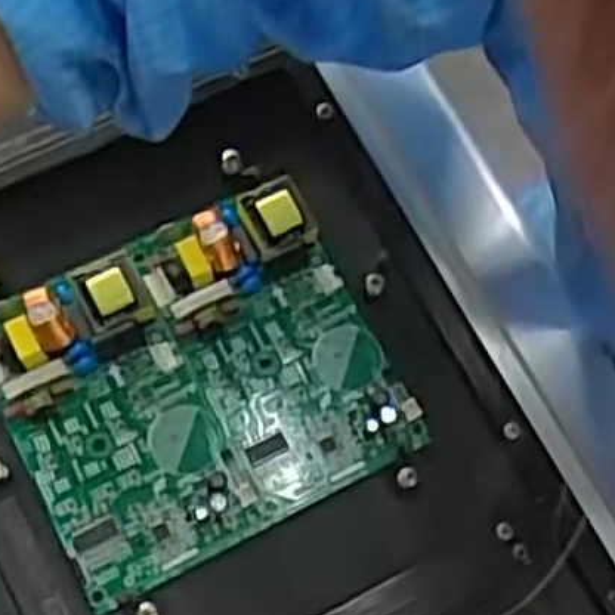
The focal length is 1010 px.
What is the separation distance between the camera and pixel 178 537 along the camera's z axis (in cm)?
40.0

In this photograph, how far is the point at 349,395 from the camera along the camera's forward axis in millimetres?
419

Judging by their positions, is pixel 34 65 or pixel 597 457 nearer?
pixel 34 65

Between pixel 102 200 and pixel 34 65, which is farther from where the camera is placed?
pixel 102 200

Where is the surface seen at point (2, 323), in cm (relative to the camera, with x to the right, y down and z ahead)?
(-12.5, 0.7, 41.5)

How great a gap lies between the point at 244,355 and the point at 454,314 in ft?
0.295

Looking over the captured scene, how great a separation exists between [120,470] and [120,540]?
0.028 metres

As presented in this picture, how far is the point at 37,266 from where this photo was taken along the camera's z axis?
0.432 metres

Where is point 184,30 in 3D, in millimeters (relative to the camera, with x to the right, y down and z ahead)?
(-37, -84, 313)

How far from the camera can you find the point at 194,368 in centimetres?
42.0

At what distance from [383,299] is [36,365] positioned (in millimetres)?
146

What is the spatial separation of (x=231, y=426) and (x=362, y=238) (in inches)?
3.80

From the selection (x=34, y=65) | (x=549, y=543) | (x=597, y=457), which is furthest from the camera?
(x=597, y=457)

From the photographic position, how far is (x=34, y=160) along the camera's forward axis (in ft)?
1.408

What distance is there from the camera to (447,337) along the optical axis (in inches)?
16.61

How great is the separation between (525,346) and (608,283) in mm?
76

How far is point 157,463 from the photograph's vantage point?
1.337ft

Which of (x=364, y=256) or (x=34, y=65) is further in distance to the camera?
(x=364, y=256)

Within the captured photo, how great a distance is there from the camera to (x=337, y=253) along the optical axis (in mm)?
426

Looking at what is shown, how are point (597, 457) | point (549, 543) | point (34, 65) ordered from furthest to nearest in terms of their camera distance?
point (597, 457) → point (549, 543) → point (34, 65)

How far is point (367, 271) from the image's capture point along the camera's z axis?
42.5cm

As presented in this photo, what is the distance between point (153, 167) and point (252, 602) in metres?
0.188

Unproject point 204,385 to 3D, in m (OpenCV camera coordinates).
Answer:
(-0.043, 0.032, 0.418)
